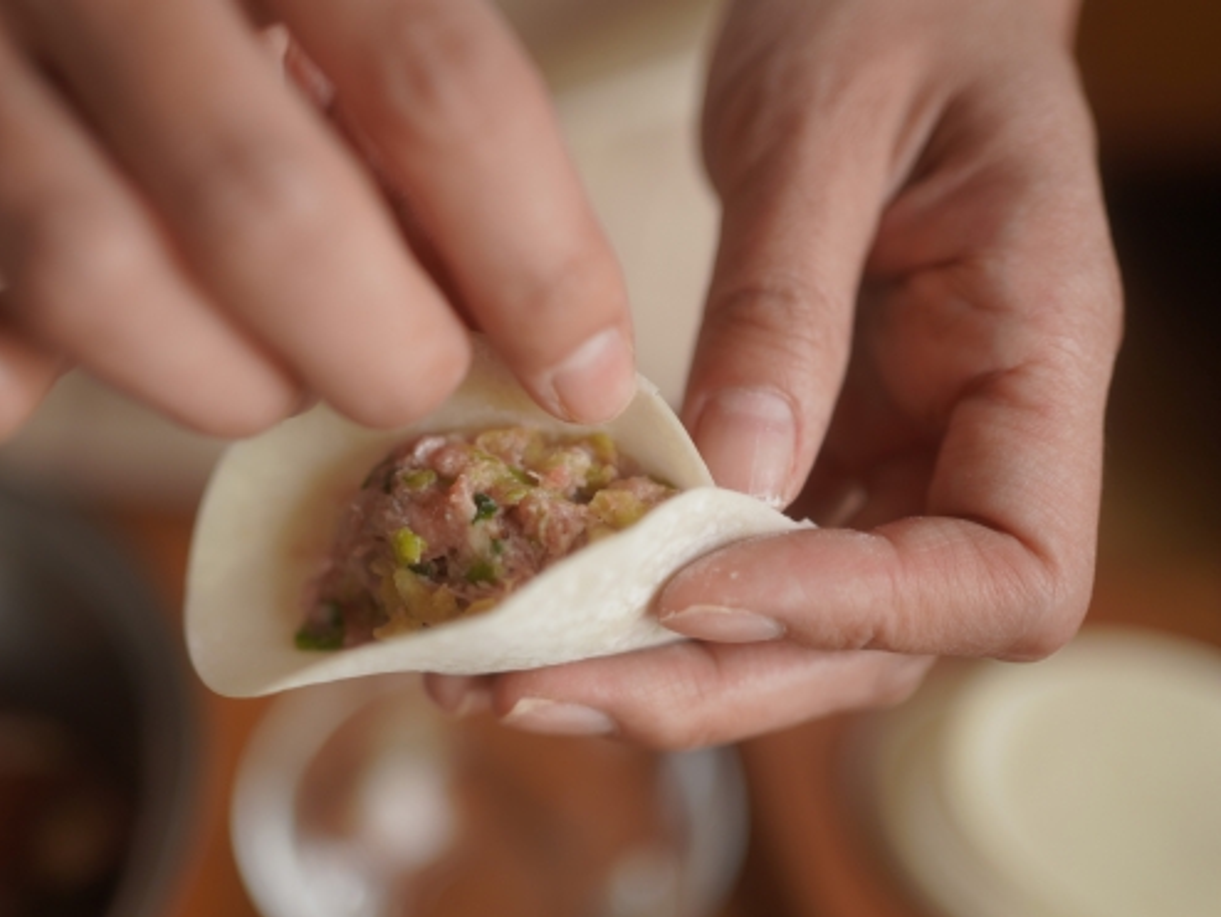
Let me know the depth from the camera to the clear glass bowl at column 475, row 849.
25.7 cm

